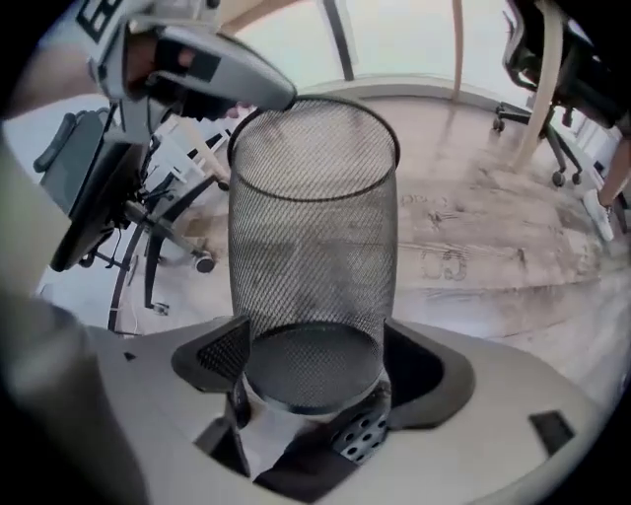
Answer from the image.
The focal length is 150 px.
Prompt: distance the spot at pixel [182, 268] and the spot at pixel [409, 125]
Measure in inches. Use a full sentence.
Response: Measured point to point, the spot at pixel [182, 268] and the spot at pixel [409, 125] are 45 in apart.

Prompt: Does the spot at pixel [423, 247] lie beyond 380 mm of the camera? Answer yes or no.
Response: no

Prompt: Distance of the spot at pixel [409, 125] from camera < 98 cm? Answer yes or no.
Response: yes

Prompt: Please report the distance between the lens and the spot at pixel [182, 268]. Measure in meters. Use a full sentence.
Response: The z-distance from the camera to the spot at pixel [182, 268] is 0.51 m.

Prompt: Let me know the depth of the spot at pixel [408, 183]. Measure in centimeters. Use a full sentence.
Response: The camera sees the spot at pixel [408, 183] at a depth of 35 cm.

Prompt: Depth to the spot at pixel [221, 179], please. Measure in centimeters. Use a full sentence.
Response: Relative to the camera, the spot at pixel [221, 179] sits at a depth of 58 cm.

